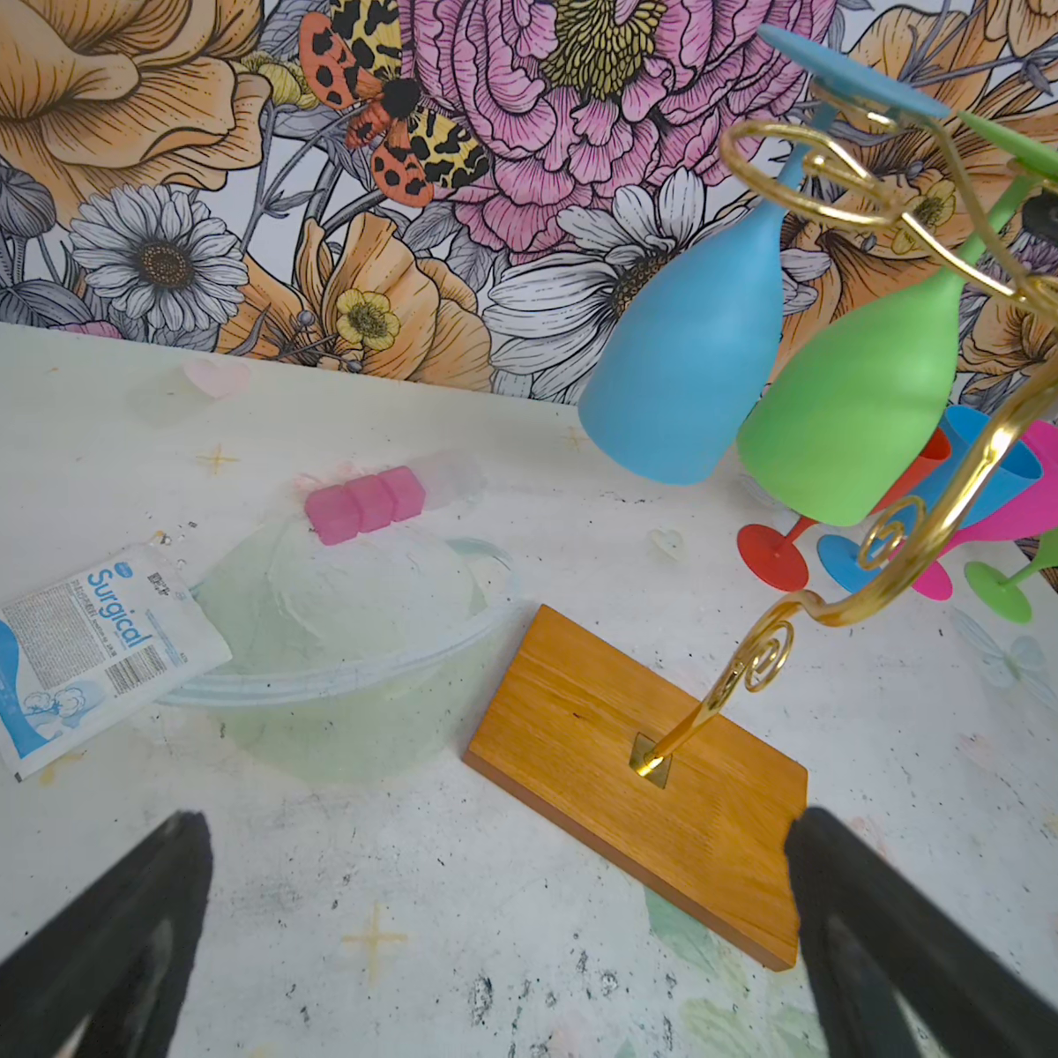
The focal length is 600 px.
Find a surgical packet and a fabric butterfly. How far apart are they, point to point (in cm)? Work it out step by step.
Surgical packet: at (102, 641), depth ≈ 34.3 cm
Fabric butterfly: at (426, 156), depth ≈ 46.8 cm
Offset in the image plane ≈ 37.2 cm
Depth offset = 46.8 - 34.3 = 12.5 cm
Total distance = sqrt(offset in the image plane^2 + depth offset^2) = sqrt(37.2^2 + 12.5^2) = 39.2 cm
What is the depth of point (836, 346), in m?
0.310
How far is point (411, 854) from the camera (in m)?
0.327
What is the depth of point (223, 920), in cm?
28.5
